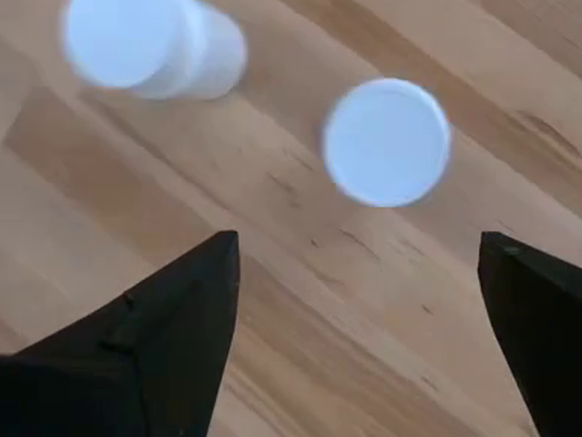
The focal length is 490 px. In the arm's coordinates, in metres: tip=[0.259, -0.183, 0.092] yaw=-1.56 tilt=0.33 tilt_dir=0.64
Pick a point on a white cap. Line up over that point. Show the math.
White cap: at (387, 136)
Where the gripper would land: (379, 220)
Offset right in the picture ~ 0.002 m
Offset up in the picture ~ 0.024 m
Picture right, in the arm's axes = (cos(yaw), sin(yaw)) = (cos(-1.56), sin(-1.56)) = (0.011, -1.000)
Picture up, in the arm's axes = (-sin(yaw), cos(yaw)) = (1.000, 0.011)
Move = offset right * picture right + offset up * picture up = 0.002 * (0.011, -1.000) + 0.024 * (1.000, 0.011) = (0.024, -0.002) m
Target = tip + move = (0.259, -0.183) + (0.024, -0.002) = (0.283, -0.185) m
Distance to move = sqrt(0.024**2 + (-0.002)**2) = 0.024 m
Lined up before moving (within 0.02 m)? 0.024 >= 0.02, so no
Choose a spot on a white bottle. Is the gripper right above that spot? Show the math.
White bottle: at (151, 44)
Where the gripper would land: (379, 220)
Offset right in the picture ~ -0.067 m
Offset up in the picture ~ 0.051 m
Picture right, in the arm's axes = (cos(yaw), sin(yaw)) = (cos(-1.56), sin(-1.56)) = (0.011, -1.000)
Picture up, in the arm's axes = (-sin(yaw), cos(yaw)) = (1.000, 0.011)
Move = offset right * picture right + offset up * picture up = -0.067 * (0.011, -1.000) + 0.051 * (1.000, 0.011) = (0.050, 0.068) m
Target = tip + move = (0.259, -0.183) + (0.050, 0.068) = (0.309, -0.115) m
Distance to move = sqrt(0.050**2 + 0.068**2) = 0.084 m
Lined up (within 0.02 m)? 0.084 >= 0.02, so no
